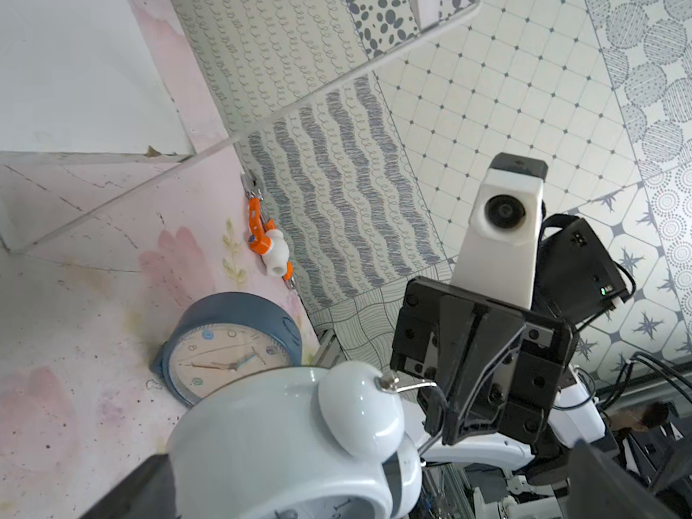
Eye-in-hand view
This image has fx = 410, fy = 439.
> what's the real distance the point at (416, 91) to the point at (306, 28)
21.8 cm.
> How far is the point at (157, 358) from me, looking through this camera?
40.0 cm.
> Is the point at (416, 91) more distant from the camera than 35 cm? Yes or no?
Yes.
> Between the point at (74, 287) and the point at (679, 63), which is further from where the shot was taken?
The point at (679, 63).
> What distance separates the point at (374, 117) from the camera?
71.0 cm.
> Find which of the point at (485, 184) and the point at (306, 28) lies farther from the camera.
The point at (306, 28).
